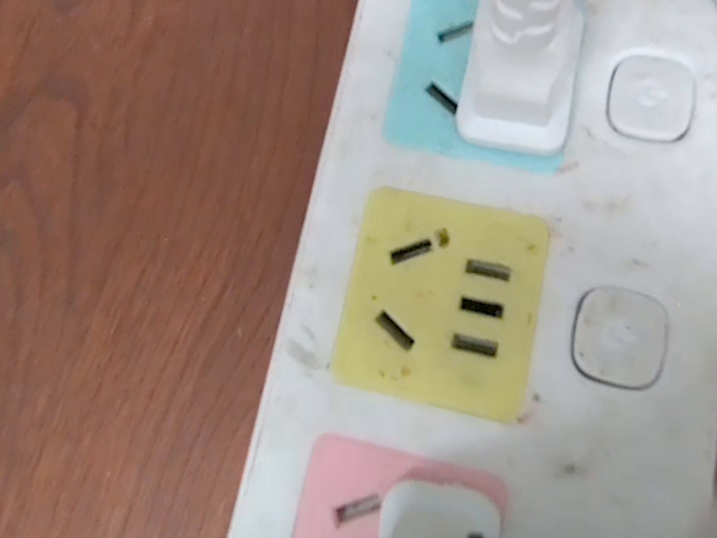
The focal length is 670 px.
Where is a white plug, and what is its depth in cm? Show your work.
Location: (529, 24)
Edges: (475, 19), (581, 36)
Span in the image = sqrt((581 - 475)**2 + (36 - 19)**2) = 107 px
True span ~ 1.9 cm
Depth = focal length * true span / span in the image = 670 * 1.9 / 107 = 11.9 cm
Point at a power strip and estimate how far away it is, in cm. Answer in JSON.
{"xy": [549, 402], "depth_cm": 11.2}
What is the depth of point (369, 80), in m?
0.130
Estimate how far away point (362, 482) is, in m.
0.111
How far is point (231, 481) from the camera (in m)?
0.142
